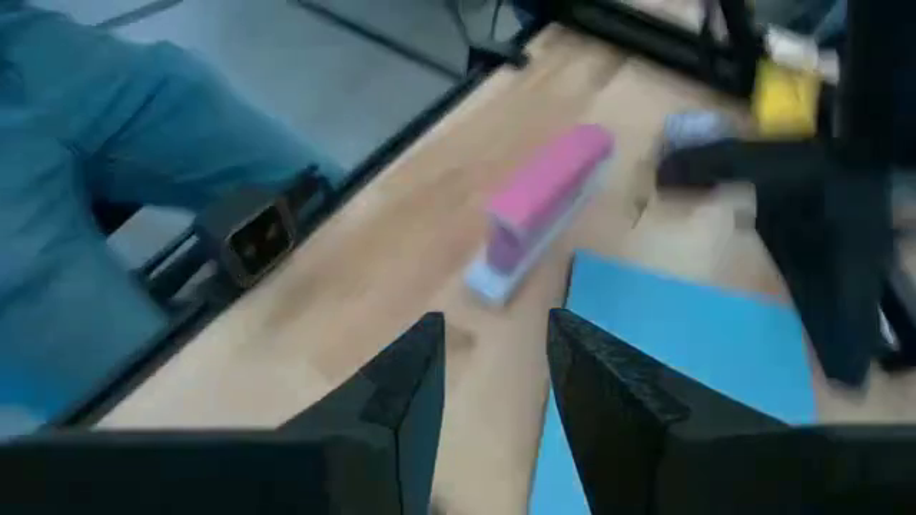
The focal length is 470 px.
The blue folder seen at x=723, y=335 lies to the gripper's right.
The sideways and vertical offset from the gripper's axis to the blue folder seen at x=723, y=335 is 6.4 in right and 3.9 in down.
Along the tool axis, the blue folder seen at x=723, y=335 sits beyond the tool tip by 6.7 in.
